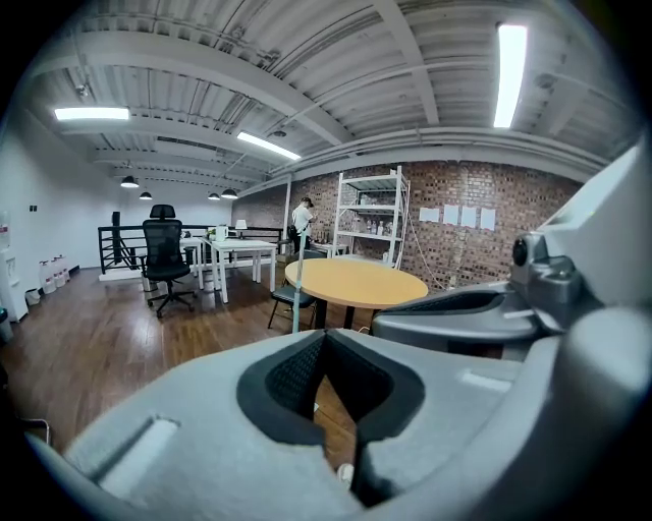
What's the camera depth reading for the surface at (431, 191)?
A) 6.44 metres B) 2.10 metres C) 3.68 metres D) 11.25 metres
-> B
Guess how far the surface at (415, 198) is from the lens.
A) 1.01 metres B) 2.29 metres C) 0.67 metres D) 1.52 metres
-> B
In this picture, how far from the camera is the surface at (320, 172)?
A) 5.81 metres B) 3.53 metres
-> B
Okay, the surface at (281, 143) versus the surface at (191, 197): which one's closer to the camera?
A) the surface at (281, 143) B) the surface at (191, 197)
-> A
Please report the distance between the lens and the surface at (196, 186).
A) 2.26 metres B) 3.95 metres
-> B
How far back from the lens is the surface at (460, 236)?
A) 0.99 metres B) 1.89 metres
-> B
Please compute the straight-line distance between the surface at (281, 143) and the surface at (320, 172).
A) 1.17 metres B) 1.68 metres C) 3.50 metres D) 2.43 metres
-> A
